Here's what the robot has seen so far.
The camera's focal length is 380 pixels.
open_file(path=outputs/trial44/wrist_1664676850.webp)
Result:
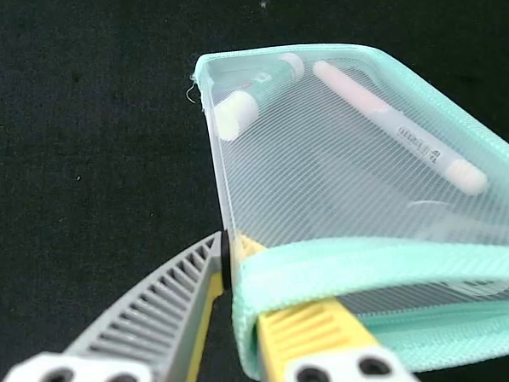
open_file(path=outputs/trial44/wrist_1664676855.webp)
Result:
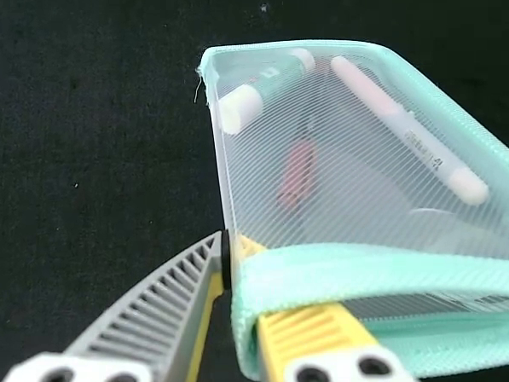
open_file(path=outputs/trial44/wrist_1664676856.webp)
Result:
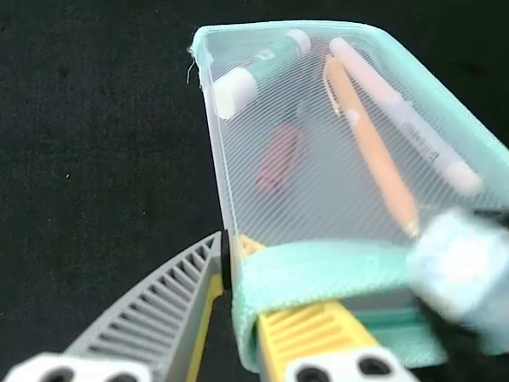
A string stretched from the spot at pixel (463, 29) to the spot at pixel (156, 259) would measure twenty-seven centimetres.
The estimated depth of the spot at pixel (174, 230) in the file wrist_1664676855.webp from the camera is twenty-five centimetres.
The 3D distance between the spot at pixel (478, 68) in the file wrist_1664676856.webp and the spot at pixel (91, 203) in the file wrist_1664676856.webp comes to twenty-nine centimetres.
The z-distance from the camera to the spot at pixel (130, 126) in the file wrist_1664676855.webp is twenty-seven centimetres.
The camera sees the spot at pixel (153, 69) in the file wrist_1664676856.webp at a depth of twenty-eight centimetres.
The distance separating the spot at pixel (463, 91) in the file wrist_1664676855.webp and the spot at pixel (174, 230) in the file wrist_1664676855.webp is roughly twenty-three centimetres.
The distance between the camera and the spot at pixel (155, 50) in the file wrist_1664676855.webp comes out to twenty-nine centimetres.
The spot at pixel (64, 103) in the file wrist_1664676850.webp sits twenty-eight centimetres from the camera.
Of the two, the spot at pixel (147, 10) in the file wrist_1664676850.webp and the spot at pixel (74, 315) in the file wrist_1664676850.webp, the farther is the spot at pixel (147, 10) in the file wrist_1664676850.webp.
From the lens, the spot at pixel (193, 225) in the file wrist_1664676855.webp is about twenty-six centimetres away.
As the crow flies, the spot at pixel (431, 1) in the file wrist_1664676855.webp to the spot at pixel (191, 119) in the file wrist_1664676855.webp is twenty-one centimetres.
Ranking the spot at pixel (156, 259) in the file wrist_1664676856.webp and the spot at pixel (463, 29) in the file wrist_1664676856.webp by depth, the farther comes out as the spot at pixel (463, 29) in the file wrist_1664676856.webp.
